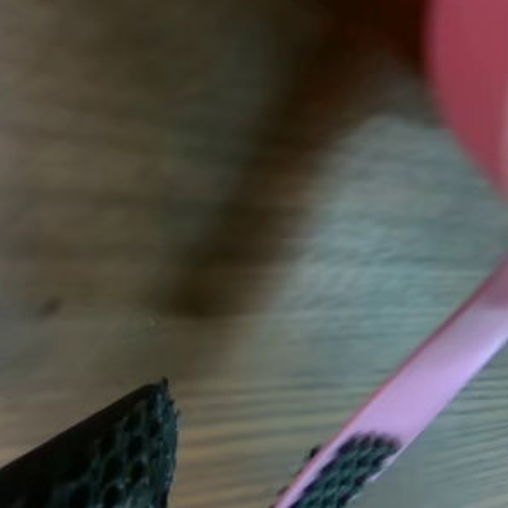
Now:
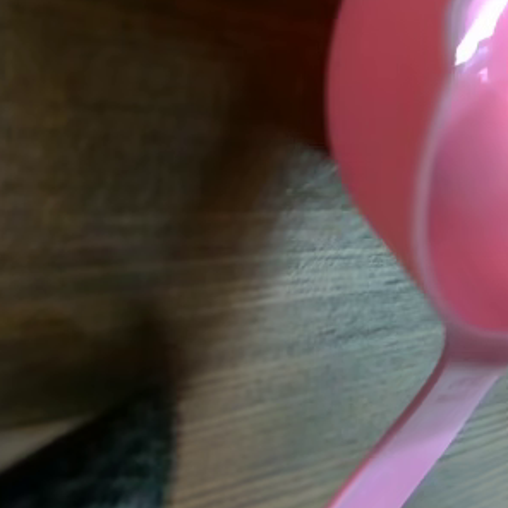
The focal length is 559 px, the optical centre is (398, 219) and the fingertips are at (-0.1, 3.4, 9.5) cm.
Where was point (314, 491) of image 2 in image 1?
[343, 413]
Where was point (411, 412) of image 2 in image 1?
[458, 315]
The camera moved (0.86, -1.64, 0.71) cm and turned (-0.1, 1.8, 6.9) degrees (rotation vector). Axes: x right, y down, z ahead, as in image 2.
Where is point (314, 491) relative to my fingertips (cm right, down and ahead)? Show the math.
Same point in image 1: (343, 413)
Lens distortion: small
Corrected for the turn = (343, 413) rotated by (0.1, -1.8, -6.9) degrees = (349, 419)
Shift in y = 419 - 491 = -72 px
Pixels from centre = 419 - 219 = 200 px
Depth = (focal length · move down - pixels from centre · move ahead) / shift = (559 · (-1.64) - 200 · 0.71) / (-72) = (-916.76 - 142) / (-72) = -1058.76 / (-72) = 14.7 cm
Right of the camera = (x - centre x) · depth / focal length = (314 - 398) · 14.7 / 559 = -2.2 cm
Down from the camera = (y - centre y) · depth / focal length = (491 - 219) · 14.7 / 559 = 7.2 cm
From the fingertips = (right, down, depth) - fingertips = (-2.2, 7.2, 14.7) - (-0.1, 3.4, 9.5) = (-2.1, 3.8, 5.2) cm
Between the fingers? no
